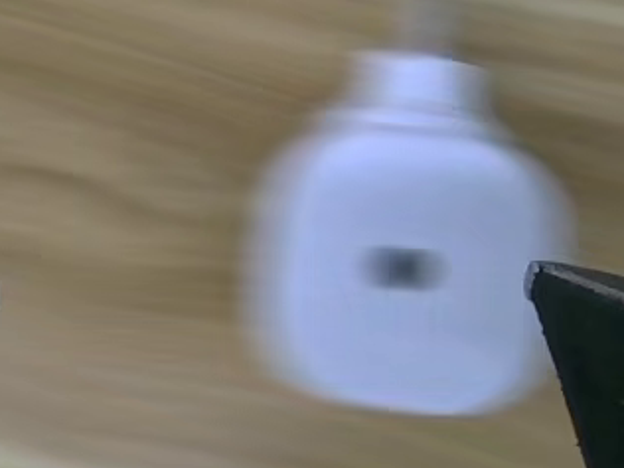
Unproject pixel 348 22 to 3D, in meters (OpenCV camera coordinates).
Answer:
(0.009, -0.052, 0.191)

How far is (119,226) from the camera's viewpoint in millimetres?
185

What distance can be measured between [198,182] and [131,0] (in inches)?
2.07

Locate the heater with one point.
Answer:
(407, 267)

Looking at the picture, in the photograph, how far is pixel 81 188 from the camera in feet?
0.613

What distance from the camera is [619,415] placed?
89mm

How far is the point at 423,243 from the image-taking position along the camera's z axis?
0.165 meters

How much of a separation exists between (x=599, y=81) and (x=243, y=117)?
0.083 meters

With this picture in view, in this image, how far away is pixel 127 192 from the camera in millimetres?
186

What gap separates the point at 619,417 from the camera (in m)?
0.089

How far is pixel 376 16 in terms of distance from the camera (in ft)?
0.629

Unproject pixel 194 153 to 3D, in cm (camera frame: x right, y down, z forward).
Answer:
(-2.9, -2.0, 18.7)

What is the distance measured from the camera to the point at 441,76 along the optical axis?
0.184m
